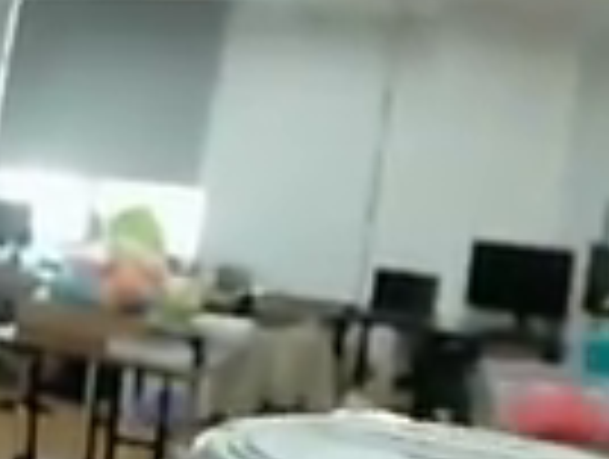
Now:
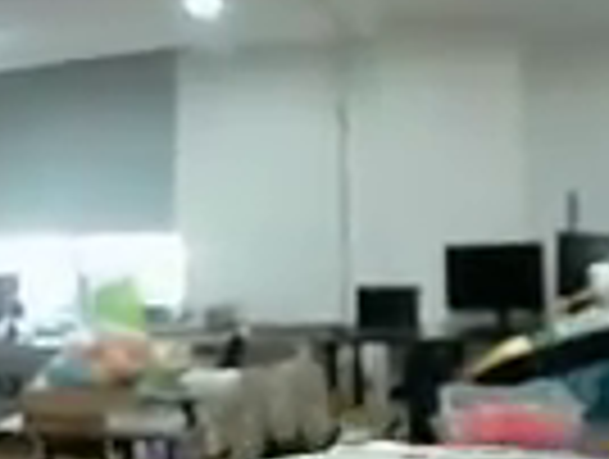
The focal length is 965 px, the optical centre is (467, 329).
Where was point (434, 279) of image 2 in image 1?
[456, 272]
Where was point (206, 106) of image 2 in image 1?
[252, 62]
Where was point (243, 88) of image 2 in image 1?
[292, 49]
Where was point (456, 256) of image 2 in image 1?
[483, 252]
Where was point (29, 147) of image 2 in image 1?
[63, 77]
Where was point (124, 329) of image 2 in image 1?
[142, 252]
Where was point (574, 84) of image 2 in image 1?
out of view
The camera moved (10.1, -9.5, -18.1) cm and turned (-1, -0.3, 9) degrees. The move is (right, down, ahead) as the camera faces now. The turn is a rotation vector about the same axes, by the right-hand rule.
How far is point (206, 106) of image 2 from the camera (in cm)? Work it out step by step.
Match in image 1: (252, 62)
Lens distortion: too large to triangulate
Depth ≈ 502.5 cm
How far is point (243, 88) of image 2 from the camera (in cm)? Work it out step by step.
Match in image 1: (292, 49)
Lens distortion: too large to triangulate
Depth ≈ 500.3 cm
